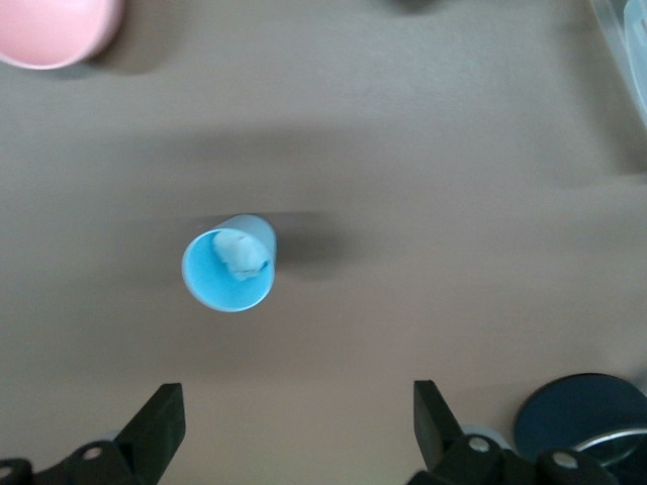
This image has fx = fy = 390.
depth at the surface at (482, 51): 33.4 centimeters
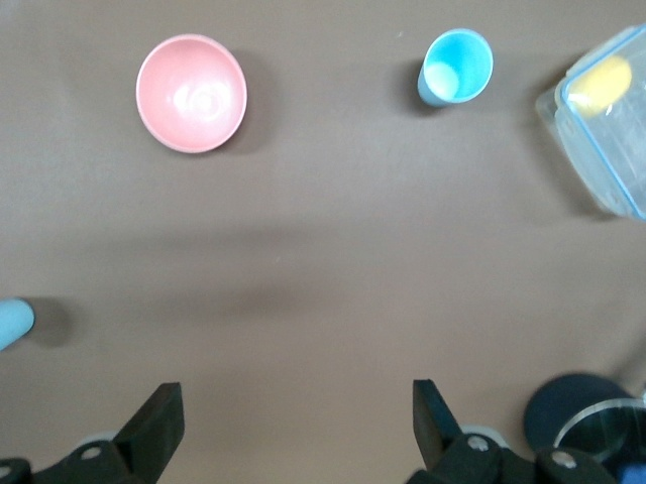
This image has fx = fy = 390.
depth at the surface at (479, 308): 55.4 centimeters
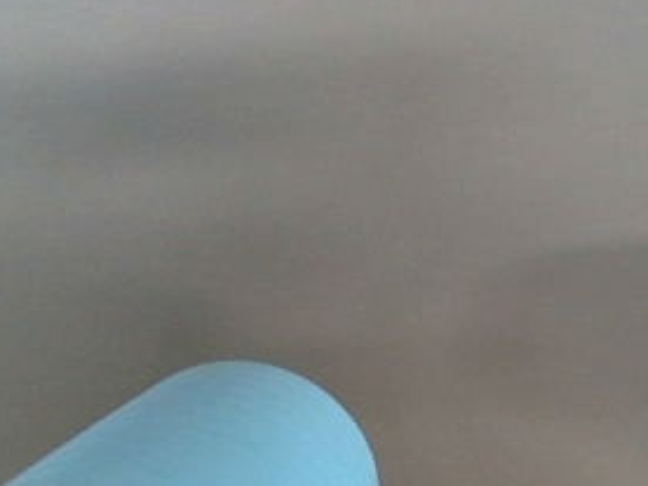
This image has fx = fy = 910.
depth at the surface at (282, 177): 28.7 centimeters
